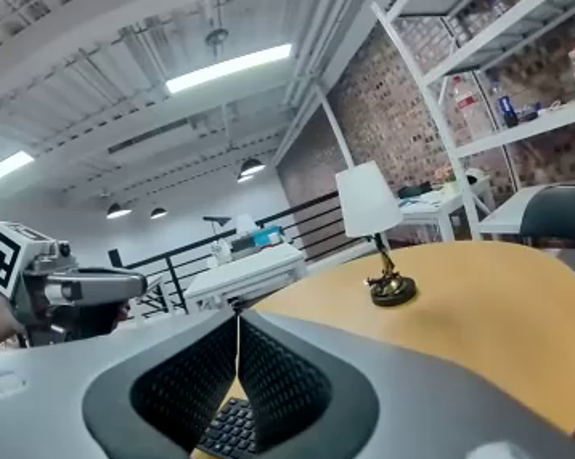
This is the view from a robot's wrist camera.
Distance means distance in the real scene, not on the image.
range the spot at pixel [240, 85] to the spot at pixel [164, 206] - 3.01 meters
farther from lens, the spot at pixel [453, 206] or the spot at pixel [44, 161] - the spot at pixel [44, 161]
the spot at pixel [365, 95]-the spot at pixel [164, 206] closer to camera - the spot at pixel [365, 95]
the spot at pixel [240, 85] range from camera - 3.04 meters
the spot at pixel [453, 206] to the spot at pixel [365, 95] dist - 1.95 meters
